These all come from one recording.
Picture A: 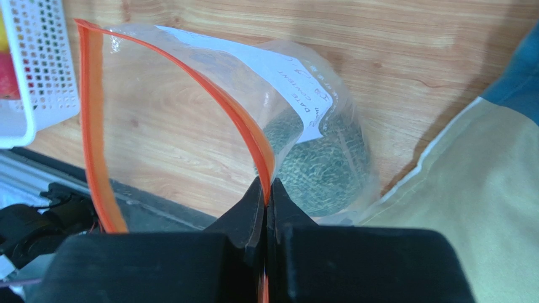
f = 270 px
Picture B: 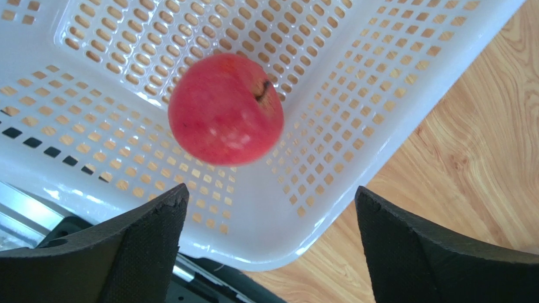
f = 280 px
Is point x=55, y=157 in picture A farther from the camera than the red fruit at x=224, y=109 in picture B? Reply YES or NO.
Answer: YES
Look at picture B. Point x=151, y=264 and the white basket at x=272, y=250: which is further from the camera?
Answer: the white basket at x=272, y=250
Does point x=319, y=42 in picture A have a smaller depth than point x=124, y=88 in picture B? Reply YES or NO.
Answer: NO
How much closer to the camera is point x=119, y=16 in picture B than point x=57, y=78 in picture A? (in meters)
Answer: 0.216 m
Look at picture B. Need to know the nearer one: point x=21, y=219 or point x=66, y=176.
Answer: point x=66, y=176
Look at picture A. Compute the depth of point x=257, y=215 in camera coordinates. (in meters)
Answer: 0.091 m
